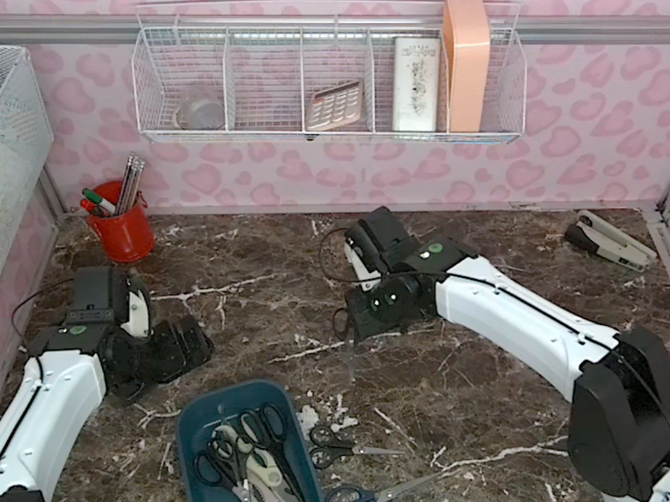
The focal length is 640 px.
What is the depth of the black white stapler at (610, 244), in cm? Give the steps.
Real span ≈ 14.5 cm
Endpoints: (573, 224), (648, 264)
Span in pixels = sqrt((648 - 573)^2 + (264 - 224)^2) = 85 px
Depth = focal length * real span / span in pixels = 640 * 14.5 / 85 = 109.2 cm
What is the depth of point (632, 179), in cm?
123.2
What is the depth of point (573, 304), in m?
1.094
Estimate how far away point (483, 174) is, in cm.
122.2
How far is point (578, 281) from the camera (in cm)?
112.0
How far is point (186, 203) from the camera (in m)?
1.265
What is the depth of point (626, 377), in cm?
59.4
